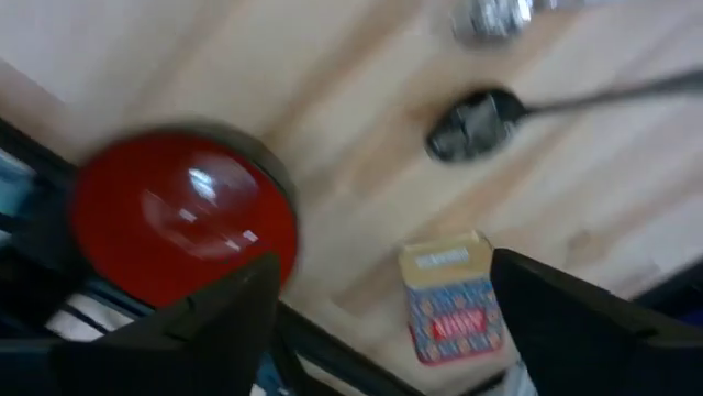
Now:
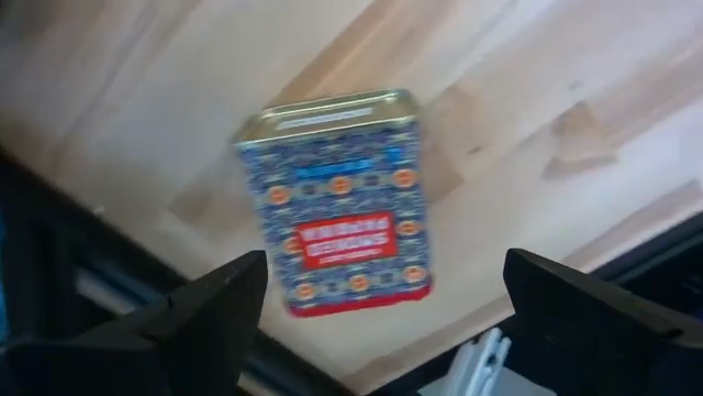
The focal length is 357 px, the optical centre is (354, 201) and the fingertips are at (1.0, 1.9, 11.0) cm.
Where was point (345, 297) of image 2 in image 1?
[455, 354]
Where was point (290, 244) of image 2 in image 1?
[429, 328]
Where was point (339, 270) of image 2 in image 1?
[454, 340]
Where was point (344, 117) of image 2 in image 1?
[455, 258]
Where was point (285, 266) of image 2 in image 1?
[424, 339]
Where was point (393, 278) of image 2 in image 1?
[482, 343]
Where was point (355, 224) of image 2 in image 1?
[464, 317]
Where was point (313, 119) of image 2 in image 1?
[437, 258]
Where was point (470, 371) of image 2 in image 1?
[518, 384]
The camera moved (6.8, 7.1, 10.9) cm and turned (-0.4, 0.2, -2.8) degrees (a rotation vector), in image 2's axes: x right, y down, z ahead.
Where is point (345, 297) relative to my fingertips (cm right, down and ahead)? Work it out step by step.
Match in image 1: (455, 354)
Lens distortion: small
Corrected for the turn = (455, 354) rotated by (0.4, -0.2, 2.8) degrees = (446, 356)
Disparity in x = 446 - 345 = 101 px
Pixels from centre = 446 - 354 = 92 px
Depth = (focal length * move right - pixels from centre * move ahead) / disparity = (357 * 6.8 - 92 * 10.9) / 101 = (2427.6 - 1002.8) / 101 = 1424.8 / 101 = 14.1 cm
Right of the camera = (x - centre x) * depth / focal length = (345 - 354) * 14.1 / 357 = -0.4 cm
Down from the camera = (y - centre y) * depth / focal length = (297 - 201) * 14.1 / 357 = 3.8 cm
Offset = (right, down, depth) - fingertips = (-0.4, 3.8, 14.1) - (1.0, 1.9, 11.0) = (-1.4, 1.9, 3.1) cm
If I closed now, would that point be between the fingertips? no
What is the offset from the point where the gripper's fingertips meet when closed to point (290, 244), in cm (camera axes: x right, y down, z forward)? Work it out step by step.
Match in image 1: (429, 328)
Lens distortion: small
Corrected for the turn = (429, 328) rotated by (0.4, -0.2, 2.8) degrees = (421, 329)
Disparity in x = 421 - 290 = 131 px
Pixels from centre = 421 - 354 = 67 px
Depth = (focal length * move right - pixels from centre * move ahead) / disparity = (357 * 6.8 - 67 * 10.9) / 131 = (2427.6 - 730.3) / 131 = 1697.3 / 131 = 13.0 cm
Right of the camera = (x - centre x) * depth / focal length = (290 - 354) * 13.0 / 357 = -2.3 cm
Down from the camera = (y - centre y) * depth / focal length = (244 - 201) * 13.0 / 357 = 1.6 cm
Offset = (right, down, depth) - fingertips = (-2.3, 1.6, 13.0) - (1.0, 1.9, 11.0) = (-3.3, -0.3, 2.0) cm
If I closed now, would that point be between the fingertips? no
